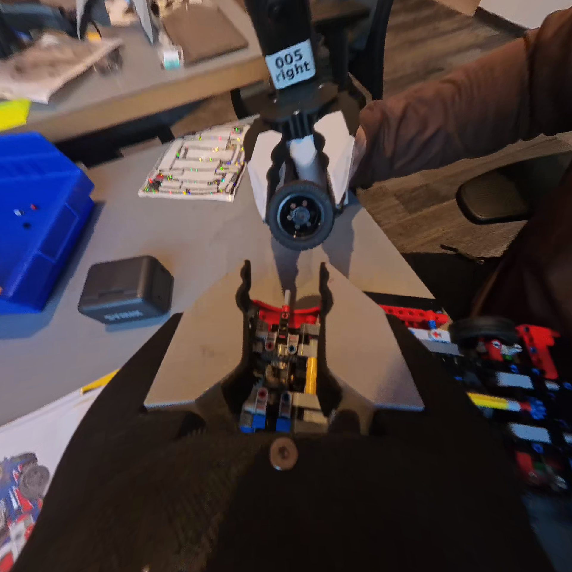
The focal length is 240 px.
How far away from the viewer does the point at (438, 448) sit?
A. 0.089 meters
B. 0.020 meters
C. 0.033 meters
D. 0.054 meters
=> D. 0.054 meters
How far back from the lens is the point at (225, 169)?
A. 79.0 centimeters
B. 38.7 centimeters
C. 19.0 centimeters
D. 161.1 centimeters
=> B. 38.7 centimeters
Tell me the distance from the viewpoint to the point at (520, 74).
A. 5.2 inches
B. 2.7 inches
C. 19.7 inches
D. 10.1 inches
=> D. 10.1 inches
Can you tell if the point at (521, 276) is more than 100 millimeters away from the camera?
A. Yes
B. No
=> A. Yes
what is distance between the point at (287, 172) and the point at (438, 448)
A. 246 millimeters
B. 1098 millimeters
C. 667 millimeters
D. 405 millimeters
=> A. 246 millimeters
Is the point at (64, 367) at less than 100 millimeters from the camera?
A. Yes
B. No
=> B. No
